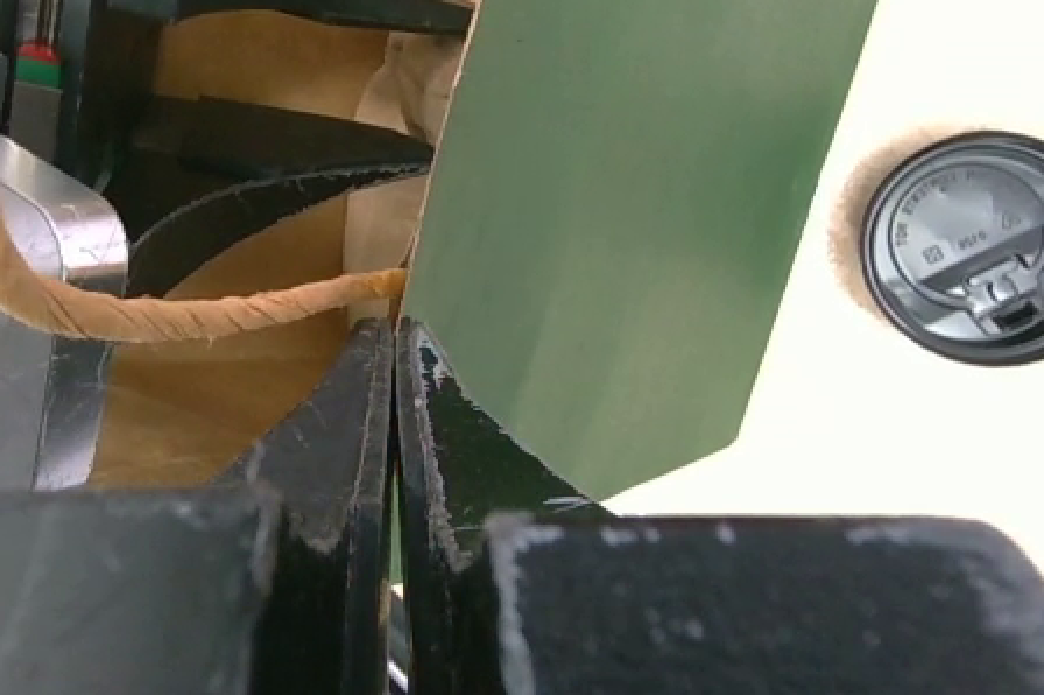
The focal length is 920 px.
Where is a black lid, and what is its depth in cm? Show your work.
Location: (989, 232)
Edge pixels: (992, 134), (992, 364)
Apparent span = 364 - 134 = 230 px
Physical span ~ 9.3 cm
Depth = focal length * physical span / apparent span = 920 * 9.3 / 230 = 37.2 cm
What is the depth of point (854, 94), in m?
0.395
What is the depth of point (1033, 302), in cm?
36.8
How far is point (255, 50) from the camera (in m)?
0.257
